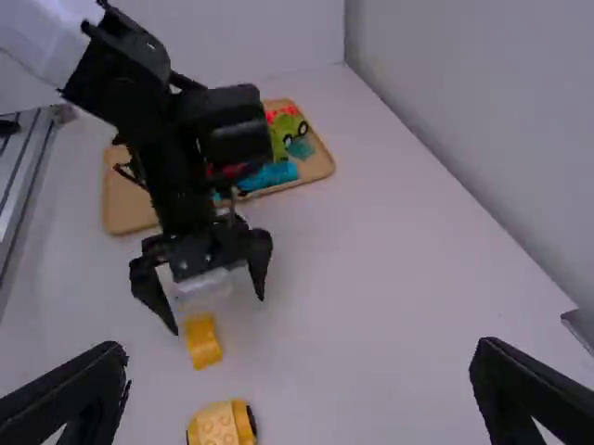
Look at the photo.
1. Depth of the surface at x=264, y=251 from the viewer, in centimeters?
37 cm from the camera.
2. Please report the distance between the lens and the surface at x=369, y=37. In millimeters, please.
The surface at x=369, y=37 sits about 773 mm away.
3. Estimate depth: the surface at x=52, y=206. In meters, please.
Approximately 0.59 m.
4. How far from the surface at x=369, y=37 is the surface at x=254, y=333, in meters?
Approximately 0.67 m.
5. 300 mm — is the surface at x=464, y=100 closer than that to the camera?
No.
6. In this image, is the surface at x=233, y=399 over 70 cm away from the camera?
No.
